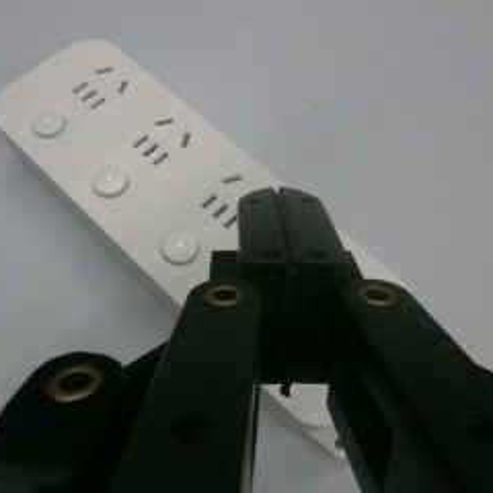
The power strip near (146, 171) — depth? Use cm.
19 cm.
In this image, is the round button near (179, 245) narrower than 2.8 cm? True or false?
True.
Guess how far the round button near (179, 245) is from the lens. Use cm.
18 cm.
